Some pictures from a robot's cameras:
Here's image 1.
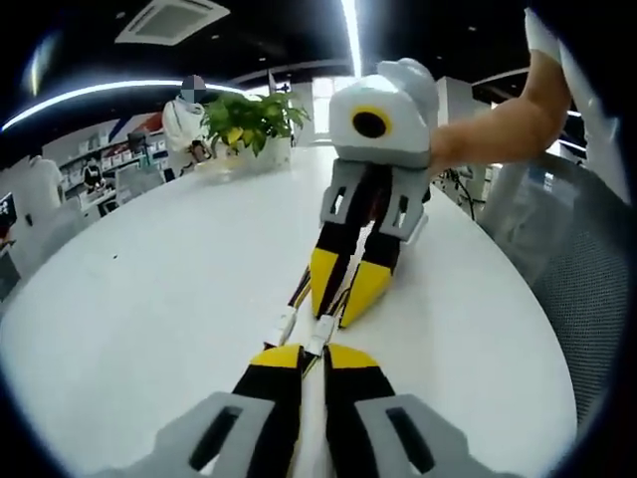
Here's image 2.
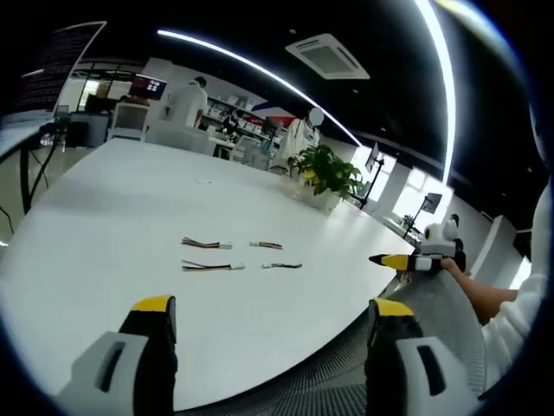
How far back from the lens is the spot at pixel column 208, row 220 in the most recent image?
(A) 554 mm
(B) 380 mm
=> B
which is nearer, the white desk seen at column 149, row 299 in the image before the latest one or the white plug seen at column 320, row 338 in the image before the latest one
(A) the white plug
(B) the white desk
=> A
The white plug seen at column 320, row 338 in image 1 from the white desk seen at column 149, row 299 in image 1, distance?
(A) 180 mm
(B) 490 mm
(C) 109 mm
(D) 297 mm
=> A
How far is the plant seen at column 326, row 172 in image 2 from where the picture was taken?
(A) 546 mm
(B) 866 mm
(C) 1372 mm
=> B
